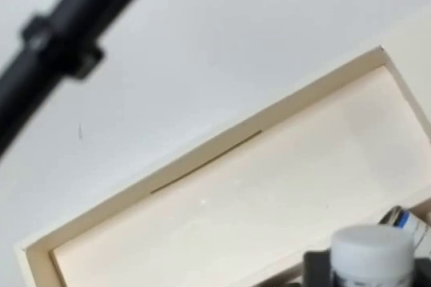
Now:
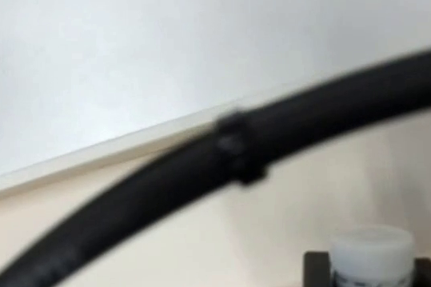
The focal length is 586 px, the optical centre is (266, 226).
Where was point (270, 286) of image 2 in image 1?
[282, 257]
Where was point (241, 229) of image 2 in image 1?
[254, 218]
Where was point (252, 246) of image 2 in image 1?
[264, 229]
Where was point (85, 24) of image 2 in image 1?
[134, 101]
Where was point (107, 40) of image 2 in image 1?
[149, 108]
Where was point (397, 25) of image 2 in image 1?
[345, 49]
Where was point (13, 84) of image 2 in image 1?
[92, 150]
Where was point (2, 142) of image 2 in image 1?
[88, 191]
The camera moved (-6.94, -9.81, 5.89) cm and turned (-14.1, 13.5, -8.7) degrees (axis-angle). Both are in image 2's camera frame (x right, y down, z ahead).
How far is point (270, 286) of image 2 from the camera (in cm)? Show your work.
Same point in image 1: (282, 257)
Lens distortion: small
Without the rotation = (282, 257) rotated by (14.1, -13.5, 8.7) degrees = (147, 102)
Disparity in y = 102 - 286 = -184 px
Pixels from centre = 102 - 226 = -124 px
Depth = (focal length * move down - pixels from centre * move ahead) / disparity = (586 * (-9.81) - (-124) * 5.89) / (-184) = (-5748.66 - (-730.36)) / (-184) = -5018.3 / (-184) = 27.3 cm
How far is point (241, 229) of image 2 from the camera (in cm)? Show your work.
Same point in image 1: (254, 218)
Lens distortion: small
Without the rotation = (254, 218) rotated by (14.1, -13.5, 8.7) degrees = (122, 54)
Disparity in y = 54 - 229 = -175 px
Pixels from centre = 54 - 226 = -172 px
Depth = (focal length * move down - pixels from centre * move ahead) / disparity = (586 * (-9.81) - (-172) * 5.89) / (-175) = (-5748.66 - (-1013.08)) / (-175) = -4735.58 / (-175) = 27.1 cm
